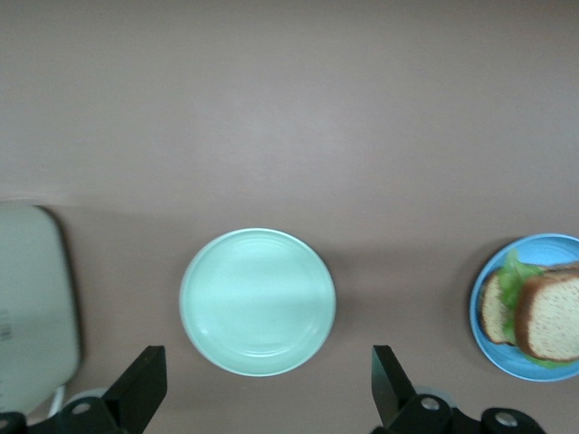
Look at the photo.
What is the separation between the fingertips and the sandwich located at 551,315? Roughly is fine. Close to 16 inches.
